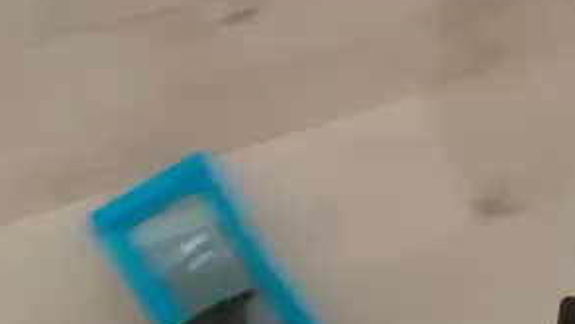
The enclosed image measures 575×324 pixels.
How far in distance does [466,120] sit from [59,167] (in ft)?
0.404

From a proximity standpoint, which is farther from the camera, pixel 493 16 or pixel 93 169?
pixel 493 16

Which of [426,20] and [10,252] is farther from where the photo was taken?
[426,20]

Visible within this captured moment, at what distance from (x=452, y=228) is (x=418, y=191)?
0.016 metres

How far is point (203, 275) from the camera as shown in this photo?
0.181 m

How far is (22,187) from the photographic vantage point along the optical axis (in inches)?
7.07

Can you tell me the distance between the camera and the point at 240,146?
191mm

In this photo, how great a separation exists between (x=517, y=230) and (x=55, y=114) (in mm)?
143

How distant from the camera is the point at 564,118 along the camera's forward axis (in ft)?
0.686

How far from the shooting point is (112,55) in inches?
7.55

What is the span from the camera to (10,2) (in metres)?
0.191

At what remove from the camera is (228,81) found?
195mm

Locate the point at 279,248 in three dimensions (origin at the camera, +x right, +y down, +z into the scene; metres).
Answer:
(-0.002, 0.025, 0.186)

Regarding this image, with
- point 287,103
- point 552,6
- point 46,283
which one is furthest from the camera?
point 552,6

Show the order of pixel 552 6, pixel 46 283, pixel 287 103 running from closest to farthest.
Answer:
pixel 46 283
pixel 287 103
pixel 552 6

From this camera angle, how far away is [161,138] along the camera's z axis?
18.8cm

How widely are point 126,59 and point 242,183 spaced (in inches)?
1.93

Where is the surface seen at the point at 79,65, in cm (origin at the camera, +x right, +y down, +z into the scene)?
(-5.9, -2.7, 19.0)

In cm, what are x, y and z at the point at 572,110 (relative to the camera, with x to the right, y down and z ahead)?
(9.7, -1.7, 21.0)

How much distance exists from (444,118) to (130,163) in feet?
0.319

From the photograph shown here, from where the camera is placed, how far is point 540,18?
21.6cm

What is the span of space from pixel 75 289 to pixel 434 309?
10.3 centimetres
